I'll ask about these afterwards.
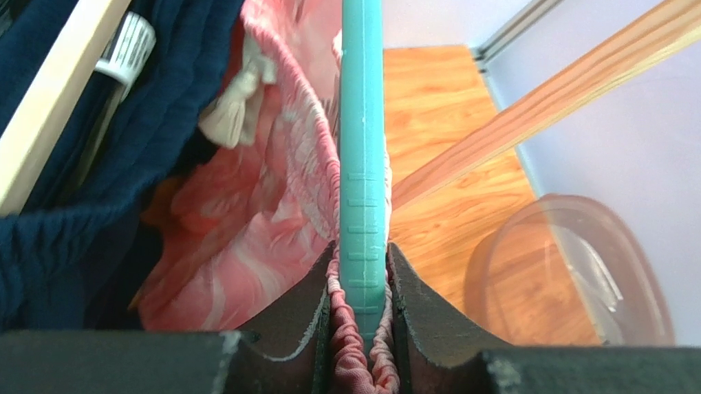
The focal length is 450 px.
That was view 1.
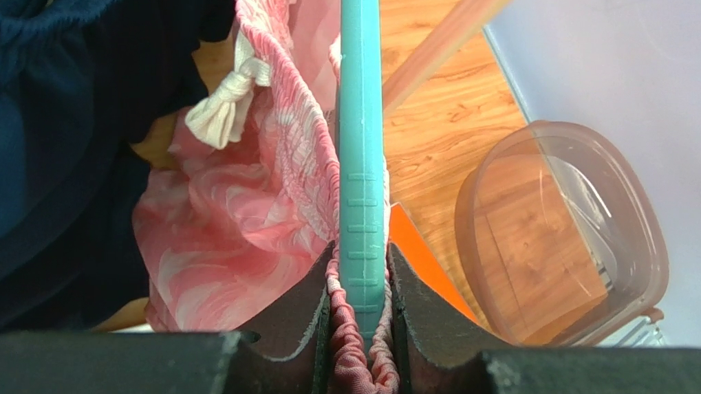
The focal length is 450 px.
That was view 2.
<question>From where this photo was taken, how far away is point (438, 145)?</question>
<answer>77.1 cm</answer>
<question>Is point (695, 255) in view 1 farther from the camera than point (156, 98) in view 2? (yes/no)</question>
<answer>Yes</answer>
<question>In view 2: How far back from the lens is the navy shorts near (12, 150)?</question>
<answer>18.1 cm</answer>
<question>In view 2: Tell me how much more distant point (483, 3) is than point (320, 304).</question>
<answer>20.1 cm</answer>
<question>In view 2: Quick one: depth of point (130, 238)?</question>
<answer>51.2 cm</answer>
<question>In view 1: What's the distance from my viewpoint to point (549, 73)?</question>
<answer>87.0 cm</answer>
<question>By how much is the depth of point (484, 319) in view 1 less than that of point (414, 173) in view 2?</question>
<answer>14.0 cm</answer>
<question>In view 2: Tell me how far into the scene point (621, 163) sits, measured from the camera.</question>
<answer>78.9 cm</answer>
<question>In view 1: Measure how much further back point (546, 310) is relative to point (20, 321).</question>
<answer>64.2 cm</answer>
